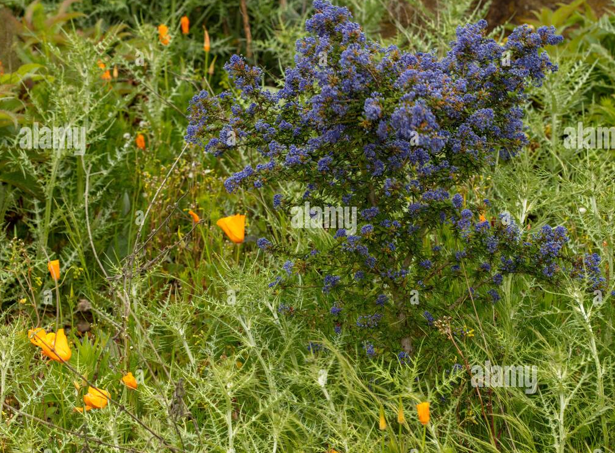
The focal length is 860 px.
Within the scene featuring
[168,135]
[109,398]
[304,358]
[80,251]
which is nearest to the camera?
[109,398]

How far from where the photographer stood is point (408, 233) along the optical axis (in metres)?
2.90

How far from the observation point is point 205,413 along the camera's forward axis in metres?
3.06

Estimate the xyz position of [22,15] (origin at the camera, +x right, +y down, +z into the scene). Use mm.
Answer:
(-1962, -1452, 6012)

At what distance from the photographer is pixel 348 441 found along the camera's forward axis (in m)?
2.65

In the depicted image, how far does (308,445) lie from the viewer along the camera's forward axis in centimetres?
270

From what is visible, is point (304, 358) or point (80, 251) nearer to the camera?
point (304, 358)

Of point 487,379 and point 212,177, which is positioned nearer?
point 487,379

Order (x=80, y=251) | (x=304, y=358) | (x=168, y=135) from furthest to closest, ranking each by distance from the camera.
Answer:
(x=168, y=135), (x=80, y=251), (x=304, y=358)

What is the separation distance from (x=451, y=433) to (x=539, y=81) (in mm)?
1214

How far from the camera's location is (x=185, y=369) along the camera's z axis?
3142 mm

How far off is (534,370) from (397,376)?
44 cm

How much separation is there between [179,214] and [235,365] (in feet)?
4.46

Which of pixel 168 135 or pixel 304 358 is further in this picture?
pixel 168 135

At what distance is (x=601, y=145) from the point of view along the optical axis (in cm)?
406

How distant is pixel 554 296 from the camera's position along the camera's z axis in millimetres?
3336

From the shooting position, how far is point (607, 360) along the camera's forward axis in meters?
2.91

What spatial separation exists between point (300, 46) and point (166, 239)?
150 centimetres

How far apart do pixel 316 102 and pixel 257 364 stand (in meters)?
1.09

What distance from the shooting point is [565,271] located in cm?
285

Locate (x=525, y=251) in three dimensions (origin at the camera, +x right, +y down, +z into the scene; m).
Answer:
(0.72, 0.08, 2.82)

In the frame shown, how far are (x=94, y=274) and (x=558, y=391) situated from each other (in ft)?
7.32

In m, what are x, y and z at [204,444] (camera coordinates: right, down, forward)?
(-0.32, 0.67, 2.66)
